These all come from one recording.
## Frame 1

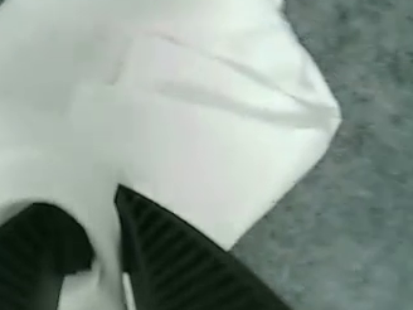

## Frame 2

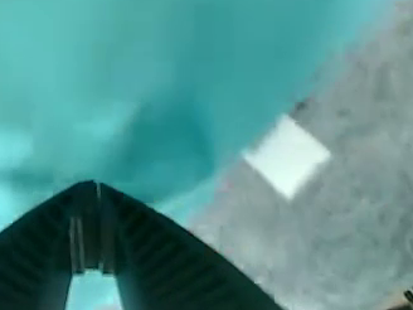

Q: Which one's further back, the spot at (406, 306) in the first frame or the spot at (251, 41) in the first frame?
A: The spot at (406, 306) in the first frame
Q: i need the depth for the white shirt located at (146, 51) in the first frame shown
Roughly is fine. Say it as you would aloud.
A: Twenty centimetres
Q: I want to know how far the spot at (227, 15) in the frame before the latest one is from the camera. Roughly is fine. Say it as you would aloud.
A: Twenty centimetres
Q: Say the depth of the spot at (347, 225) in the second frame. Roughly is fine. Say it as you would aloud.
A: Nineteen centimetres
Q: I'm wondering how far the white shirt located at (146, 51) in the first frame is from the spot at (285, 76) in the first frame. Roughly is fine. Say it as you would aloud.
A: Five centimetres
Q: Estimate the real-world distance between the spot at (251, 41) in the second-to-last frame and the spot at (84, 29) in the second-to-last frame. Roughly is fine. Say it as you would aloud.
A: Six centimetres
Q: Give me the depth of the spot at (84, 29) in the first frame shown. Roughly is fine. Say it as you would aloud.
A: Twenty centimetres
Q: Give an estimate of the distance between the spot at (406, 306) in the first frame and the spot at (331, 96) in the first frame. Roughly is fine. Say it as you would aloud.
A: Nine centimetres
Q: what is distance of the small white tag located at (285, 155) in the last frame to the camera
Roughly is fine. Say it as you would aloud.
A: Sixteen centimetres
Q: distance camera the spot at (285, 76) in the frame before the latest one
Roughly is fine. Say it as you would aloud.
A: Twenty-one centimetres
